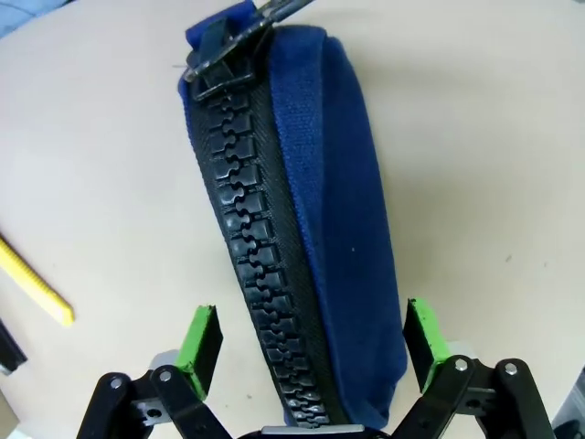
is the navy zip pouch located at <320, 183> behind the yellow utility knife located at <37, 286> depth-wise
No
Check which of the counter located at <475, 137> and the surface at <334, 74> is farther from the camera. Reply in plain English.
Between the counter located at <475, 137> and the surface at <334, 74>, the object deeper in the scene is the counter located at <475, 137>.
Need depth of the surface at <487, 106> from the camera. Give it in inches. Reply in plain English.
The estimated depth of the surface at <487, 106> from the camera is 6.1 inches.
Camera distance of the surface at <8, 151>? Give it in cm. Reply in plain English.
From where the picture was taken, the surface at <8, 151> is about 20.7 centimetres away.
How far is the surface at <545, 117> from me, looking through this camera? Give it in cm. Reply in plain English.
Seen from the camera, the surface at <545, 117> lies at a depth of 15.0 centimetres.
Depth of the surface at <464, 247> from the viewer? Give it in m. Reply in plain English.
Looking through the camera, the surface at <464, 247> is about 0.181 metres away.
